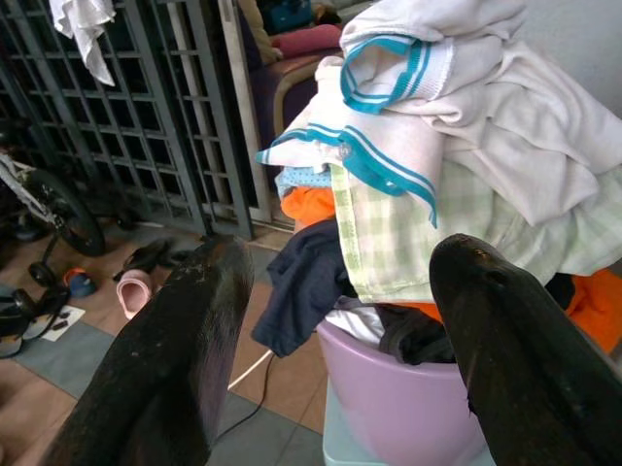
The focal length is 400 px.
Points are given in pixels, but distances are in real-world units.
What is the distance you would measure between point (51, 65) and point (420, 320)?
4.977ft

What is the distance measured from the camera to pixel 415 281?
324 millimetres

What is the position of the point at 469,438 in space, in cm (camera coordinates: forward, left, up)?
(47.8, -19.0, -25.2)

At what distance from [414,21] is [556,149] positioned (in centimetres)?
14.3

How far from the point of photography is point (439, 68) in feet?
0.864

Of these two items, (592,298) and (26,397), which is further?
(26,397)

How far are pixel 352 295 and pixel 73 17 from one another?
123.2cm

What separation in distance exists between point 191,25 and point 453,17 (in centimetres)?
100.4

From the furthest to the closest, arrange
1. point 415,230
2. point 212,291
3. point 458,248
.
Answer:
point 415,230 > point 458,248 > point 212,291

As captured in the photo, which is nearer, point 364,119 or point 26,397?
point 364,119

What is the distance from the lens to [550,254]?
0.304 m

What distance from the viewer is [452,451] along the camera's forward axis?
0.511 meters

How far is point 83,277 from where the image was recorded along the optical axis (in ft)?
4.085

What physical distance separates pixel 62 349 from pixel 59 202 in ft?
1.630

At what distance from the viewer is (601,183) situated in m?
0.318

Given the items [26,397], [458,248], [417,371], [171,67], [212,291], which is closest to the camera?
[212,291]

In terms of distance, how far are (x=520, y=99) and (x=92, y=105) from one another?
56.93 inches

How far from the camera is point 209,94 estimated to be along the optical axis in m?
1.156

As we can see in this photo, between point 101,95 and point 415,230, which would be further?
point 101,95

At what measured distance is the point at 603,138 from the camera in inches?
12.20

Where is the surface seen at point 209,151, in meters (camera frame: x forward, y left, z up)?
(1.279, 0.338, 0.259)

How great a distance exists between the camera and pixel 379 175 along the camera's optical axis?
297 millimetres

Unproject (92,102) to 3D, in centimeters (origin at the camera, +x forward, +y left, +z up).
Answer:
(135.4, 76.1, 44.6)
